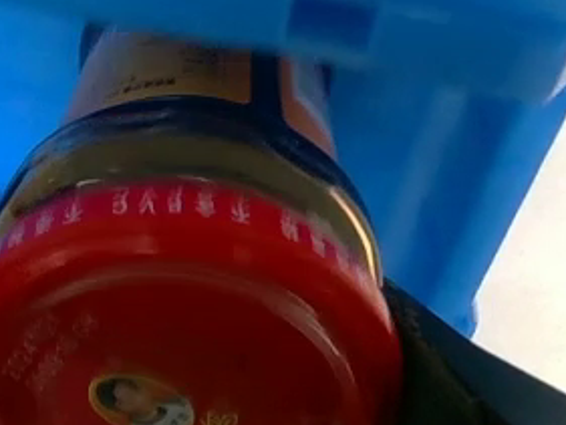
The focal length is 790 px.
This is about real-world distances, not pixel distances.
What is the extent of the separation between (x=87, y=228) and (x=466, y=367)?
0.171ft

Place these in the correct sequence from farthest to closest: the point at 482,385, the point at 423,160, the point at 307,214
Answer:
the point at 423,160 → the point at 307,214 → the point at 482,385

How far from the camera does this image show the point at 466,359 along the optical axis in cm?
10.6

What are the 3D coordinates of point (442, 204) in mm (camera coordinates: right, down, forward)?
(43, -2, 219)

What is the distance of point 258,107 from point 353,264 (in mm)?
36

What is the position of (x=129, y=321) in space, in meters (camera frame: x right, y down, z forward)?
(-0.021, 0.015, 0.106)

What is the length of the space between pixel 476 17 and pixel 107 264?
0.058m

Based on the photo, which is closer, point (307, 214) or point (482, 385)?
point (482, 385)

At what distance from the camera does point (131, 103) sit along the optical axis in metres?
0.132

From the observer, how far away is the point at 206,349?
0.357 feet

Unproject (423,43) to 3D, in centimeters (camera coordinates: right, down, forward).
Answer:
(1.9, -2.2, 10.6)

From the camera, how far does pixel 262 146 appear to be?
0.414ft

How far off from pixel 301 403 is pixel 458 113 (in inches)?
5.42

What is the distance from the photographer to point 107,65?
0.151m

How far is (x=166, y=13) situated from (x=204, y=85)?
0.034m

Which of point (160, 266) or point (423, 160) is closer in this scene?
point (160, 266)

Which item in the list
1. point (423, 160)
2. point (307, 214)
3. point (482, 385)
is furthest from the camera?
point (423, 160)

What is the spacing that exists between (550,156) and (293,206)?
0.156 meters

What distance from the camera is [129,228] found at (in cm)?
10.3

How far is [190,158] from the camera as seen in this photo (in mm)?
120

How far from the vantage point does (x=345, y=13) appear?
10.4 cm

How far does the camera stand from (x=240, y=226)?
0.347ft
